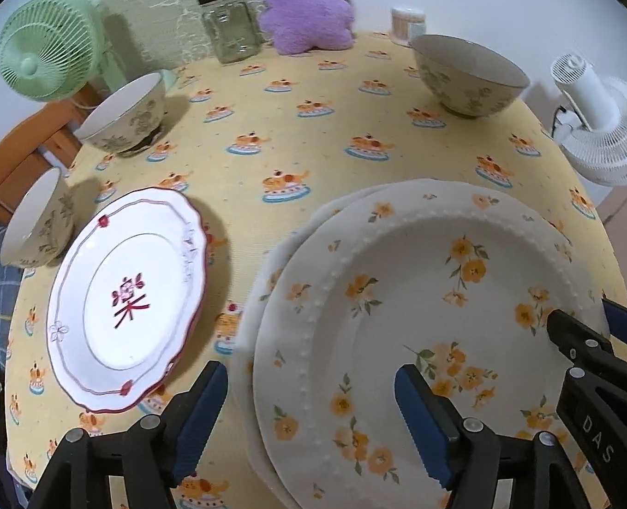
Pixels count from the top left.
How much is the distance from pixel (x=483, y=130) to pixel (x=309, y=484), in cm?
33.2 centimetres
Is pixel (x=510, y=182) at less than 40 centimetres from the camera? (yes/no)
Yes
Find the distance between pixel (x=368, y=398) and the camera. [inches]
5.0 inches
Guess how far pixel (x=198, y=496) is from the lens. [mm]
119 millimetres
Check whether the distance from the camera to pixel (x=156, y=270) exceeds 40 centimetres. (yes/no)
No
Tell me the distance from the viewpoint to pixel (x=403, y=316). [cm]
14.5 centimetres
